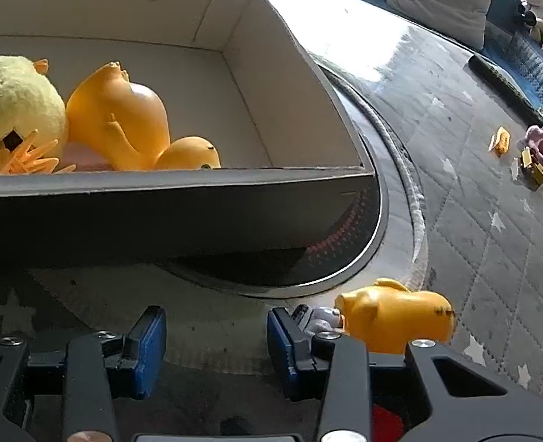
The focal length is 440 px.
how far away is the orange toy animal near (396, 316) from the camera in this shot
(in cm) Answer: 21.0 centimetres
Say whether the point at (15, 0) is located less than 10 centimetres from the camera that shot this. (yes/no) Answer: no
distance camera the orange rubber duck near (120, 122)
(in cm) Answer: 18.5 centimetres
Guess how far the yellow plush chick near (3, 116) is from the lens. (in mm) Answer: 154 millimetres
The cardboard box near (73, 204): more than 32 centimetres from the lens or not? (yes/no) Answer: no
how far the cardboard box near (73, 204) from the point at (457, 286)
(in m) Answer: 0.265 metres
